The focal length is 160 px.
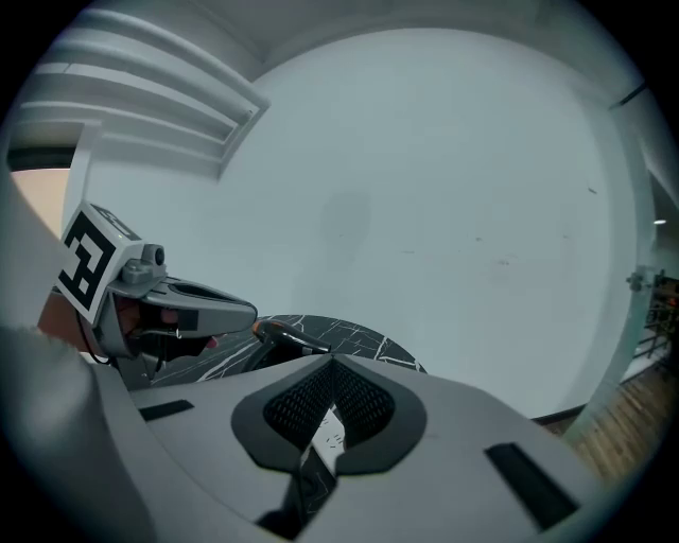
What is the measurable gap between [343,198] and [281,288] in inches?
21.09

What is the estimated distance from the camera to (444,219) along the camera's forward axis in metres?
0.52

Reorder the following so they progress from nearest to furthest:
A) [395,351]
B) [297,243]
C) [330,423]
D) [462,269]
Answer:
1. [330,423]
2. [395,351]
3. [462,269]
4. [297,243]

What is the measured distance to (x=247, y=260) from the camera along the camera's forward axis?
34.21 inches

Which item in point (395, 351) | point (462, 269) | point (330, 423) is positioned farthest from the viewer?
point (462, 269)

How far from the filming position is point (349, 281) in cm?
67.9

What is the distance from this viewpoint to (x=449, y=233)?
0.52 meters

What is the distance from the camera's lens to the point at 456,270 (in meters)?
0.53

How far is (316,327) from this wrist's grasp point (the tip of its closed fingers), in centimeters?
52.3

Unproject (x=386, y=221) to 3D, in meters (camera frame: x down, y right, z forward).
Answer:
(-0.213, 0.186, 0.598)

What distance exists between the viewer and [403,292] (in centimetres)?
60.7

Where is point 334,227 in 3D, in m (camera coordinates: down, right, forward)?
(-0.206, -0.021, 0.674)

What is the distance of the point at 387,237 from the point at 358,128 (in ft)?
1.72

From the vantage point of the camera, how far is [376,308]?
651mm

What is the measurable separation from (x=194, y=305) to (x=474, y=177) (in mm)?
827

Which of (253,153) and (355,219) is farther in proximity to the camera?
(253,153)

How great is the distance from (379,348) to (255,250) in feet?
2.62

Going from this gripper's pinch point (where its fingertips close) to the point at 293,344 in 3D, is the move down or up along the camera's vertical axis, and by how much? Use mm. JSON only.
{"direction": "down", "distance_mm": 131}

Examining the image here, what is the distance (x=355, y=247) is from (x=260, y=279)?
568 mm

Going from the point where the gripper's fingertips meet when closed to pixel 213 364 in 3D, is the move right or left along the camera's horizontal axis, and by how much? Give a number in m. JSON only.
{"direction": "left", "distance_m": 0.329}

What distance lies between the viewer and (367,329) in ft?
1.92

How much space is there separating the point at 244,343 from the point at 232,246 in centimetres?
71.0

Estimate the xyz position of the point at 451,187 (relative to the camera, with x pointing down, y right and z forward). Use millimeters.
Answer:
(-335, 427, 491)

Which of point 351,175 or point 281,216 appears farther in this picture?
point 281,216

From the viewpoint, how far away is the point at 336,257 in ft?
2.25

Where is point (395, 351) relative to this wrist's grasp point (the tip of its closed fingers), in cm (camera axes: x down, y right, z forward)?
(17.6, 17.4, 33.1)
